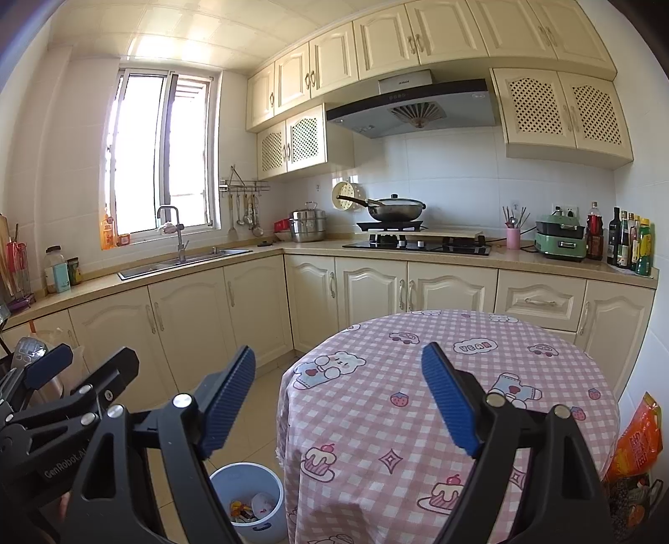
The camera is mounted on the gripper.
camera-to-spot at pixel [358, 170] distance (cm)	177.9
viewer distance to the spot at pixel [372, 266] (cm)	121.3
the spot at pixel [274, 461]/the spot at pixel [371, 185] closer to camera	spot at pixel [274, 461]
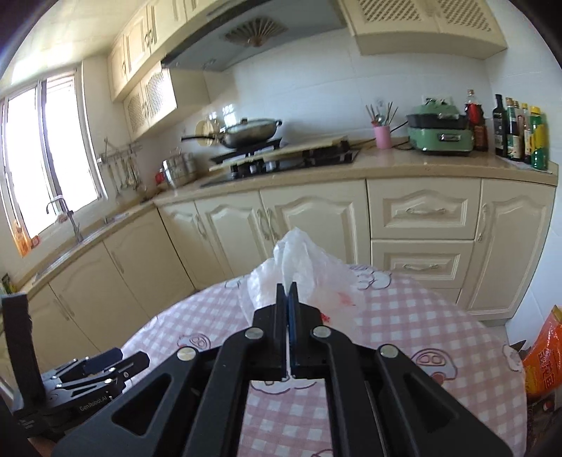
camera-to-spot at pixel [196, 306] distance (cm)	33.6
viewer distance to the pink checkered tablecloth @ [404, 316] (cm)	22.1
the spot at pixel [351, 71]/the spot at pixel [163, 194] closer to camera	spot at pixel [351, 71]
